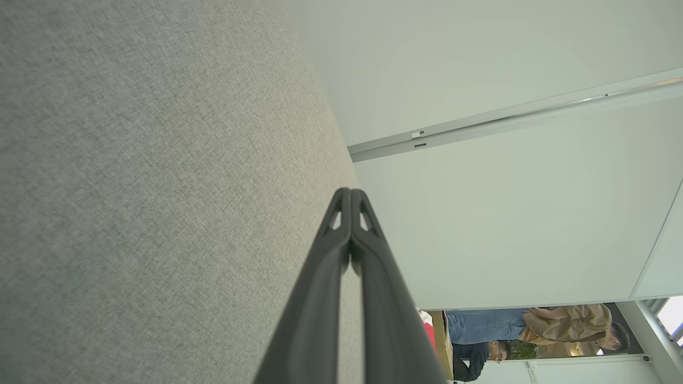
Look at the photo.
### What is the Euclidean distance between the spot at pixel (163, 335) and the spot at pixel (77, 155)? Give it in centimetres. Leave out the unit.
9.5

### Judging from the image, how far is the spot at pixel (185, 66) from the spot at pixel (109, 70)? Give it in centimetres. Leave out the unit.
4.6

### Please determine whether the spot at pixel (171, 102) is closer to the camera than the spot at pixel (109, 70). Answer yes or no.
No

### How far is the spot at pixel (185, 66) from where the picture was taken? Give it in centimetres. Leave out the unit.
16.1

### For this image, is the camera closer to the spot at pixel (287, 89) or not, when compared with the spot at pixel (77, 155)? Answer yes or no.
No

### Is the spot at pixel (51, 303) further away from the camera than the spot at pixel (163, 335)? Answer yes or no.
No

